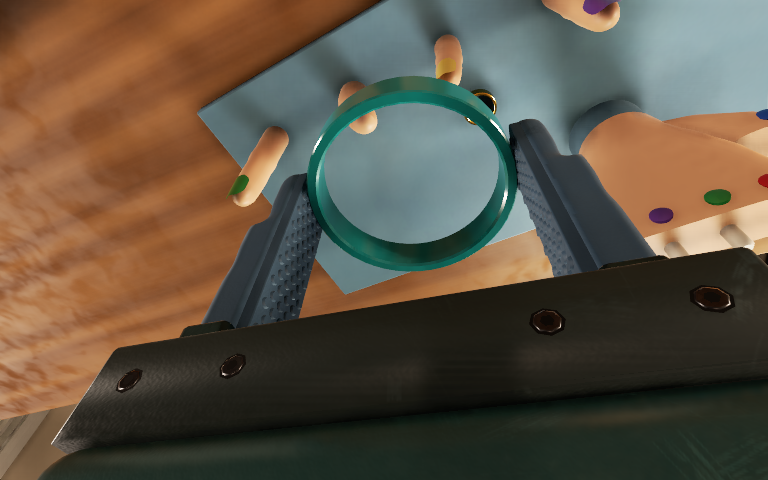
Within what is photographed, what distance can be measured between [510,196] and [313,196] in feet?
0.22

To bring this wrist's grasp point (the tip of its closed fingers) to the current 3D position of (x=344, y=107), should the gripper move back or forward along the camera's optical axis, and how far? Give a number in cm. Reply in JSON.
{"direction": "back", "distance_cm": 2.3}

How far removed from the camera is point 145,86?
28.2cm

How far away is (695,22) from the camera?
234 mm

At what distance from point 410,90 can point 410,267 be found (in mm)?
69

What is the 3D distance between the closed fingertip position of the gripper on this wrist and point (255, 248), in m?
0.06

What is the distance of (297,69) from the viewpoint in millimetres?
260

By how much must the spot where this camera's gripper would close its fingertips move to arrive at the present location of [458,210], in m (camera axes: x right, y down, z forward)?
(0.050, 0.002, 0.172)

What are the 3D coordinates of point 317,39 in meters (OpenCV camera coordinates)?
(-0.041, -0.124, 0.252)

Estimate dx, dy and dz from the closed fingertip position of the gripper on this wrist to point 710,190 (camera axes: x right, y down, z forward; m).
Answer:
(0.141, 0.002, 0.037)

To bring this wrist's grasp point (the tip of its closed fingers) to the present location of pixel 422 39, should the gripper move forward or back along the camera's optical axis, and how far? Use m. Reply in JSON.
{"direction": "forward", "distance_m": 0.096}

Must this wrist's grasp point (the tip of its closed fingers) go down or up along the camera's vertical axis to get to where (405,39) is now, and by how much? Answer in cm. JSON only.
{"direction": "up", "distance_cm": 9.7}

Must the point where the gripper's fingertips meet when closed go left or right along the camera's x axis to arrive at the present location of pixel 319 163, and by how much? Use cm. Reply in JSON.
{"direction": "left", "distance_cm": 3.1}

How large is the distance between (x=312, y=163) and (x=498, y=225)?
0.226ft

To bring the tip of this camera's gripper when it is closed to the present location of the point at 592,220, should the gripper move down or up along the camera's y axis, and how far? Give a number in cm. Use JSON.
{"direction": "down", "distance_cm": 2.1}

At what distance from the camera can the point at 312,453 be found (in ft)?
0.17

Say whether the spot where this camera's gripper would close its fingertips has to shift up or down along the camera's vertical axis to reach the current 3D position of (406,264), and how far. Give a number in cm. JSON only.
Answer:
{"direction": "down", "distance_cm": 3.5}

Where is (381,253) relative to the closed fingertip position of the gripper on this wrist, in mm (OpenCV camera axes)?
(-10, 30, 12)

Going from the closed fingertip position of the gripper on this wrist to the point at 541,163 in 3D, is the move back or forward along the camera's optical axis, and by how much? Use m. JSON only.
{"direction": "back", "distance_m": 0.038}

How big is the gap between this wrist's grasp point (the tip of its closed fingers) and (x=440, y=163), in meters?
0.15
